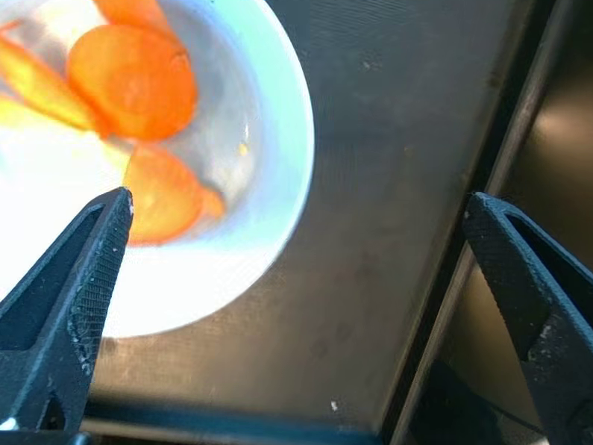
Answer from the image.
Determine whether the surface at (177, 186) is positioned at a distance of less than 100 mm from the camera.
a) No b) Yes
a) No
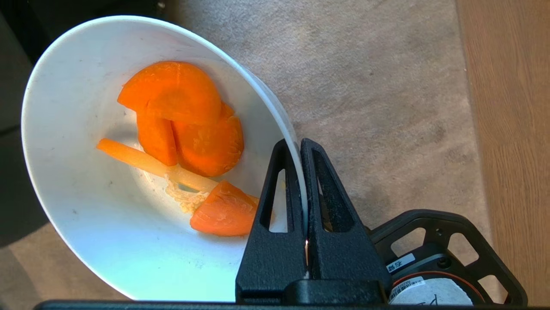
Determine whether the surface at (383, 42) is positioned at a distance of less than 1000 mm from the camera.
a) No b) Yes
b) Yes
